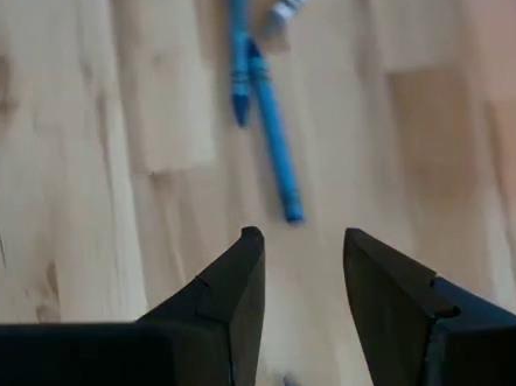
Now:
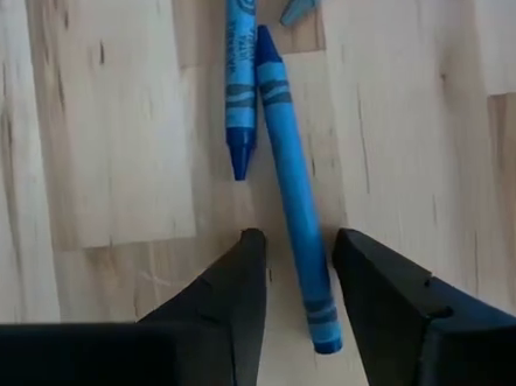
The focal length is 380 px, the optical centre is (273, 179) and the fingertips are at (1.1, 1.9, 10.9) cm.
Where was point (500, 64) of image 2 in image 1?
[392, 52]
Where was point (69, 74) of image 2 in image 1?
[139, 73]
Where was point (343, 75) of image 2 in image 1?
[299, 64]
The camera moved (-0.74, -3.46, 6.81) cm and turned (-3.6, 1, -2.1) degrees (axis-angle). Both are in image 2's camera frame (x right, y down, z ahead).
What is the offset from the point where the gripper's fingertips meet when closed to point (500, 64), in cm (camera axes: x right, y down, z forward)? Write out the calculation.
In image 1: (392, 52)
Lens distortion: small
Without the rotation = (392, 52) rotated by (3.6, -1, 2.1) degrees = (392, 30)
Shift in x = 392 − 500 = -108 px
Pixels from centre = 392 − 273 = 119 px
Depth = (focal length × move right − pixels from centre × move ahead) ÷ shift = (380 × (-0.74) − 119 × 6.81) ÷ (-108) = (-281.2 − 810.39) ÷ (-108) = -1091.59 ÷ (-108) = 10.1 cm
Right of the camera = (x − centre x) × depth ÷ focal length = (500 − 273) × 10.1 ÷ 380 = 6.0 cm
Down from the camera = (y − centre y) × depth ÷ focal length = (64 − 179) × 10.1 ÷ 380 = -3.1 cm
From the fingertips = (right, down, depth) − fingertips = (6.0, -3.1, 10.1) − (1.1, 1.9, 10.9) = (4.9, -5.0, -0.8) cm
Between the fingers? no
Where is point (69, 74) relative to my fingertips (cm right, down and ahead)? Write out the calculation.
In image 1: (139, 73)
Lens distortion: small
Without the rotation = (139, 73) rotated by (3.6, -1, 2.1) degrees = (133, 41)
Shift in x = 133 − 69 = 64 px
Pixels from centre = 133 − 273 = -140 px
Depth = (focal length × move right − pixels from centre × move ahead) ÷ shift = (380 × (-0.74) − (-140) × 6.81) ÷ 64 = (-281.2 − (-953.4)) ÷ 64 = 672.2 ÷ 64 = 10.5 cm
Right of the camera = (x − centre x) × depth ÷ focal length = (69 − 273) × 10.5 ÷ 380 = -5.6 cm
Down from the camera = (y − centre y) × depth ÷ focal length = (74 − 179) × 10.5 ÷ 380 = -2.9 cm
From the fingertips = (right, down, depth) − fingertips = (-5.6, -2.9, 10.5) − (1.1, 1.9, 10.9) = (-6.7, -4.8, -0.4) cm
Between the fingers? no
